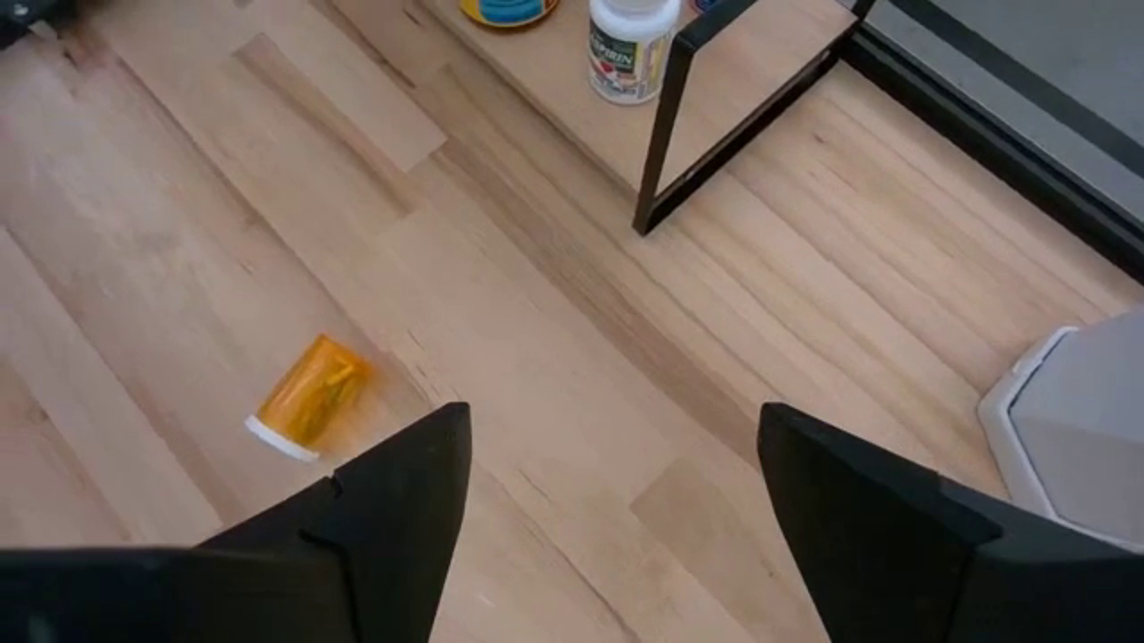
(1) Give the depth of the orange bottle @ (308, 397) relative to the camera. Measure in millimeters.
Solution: 338 mm.
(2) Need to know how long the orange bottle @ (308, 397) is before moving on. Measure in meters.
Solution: 0.068 m.
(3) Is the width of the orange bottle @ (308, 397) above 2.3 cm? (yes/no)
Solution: Yes.
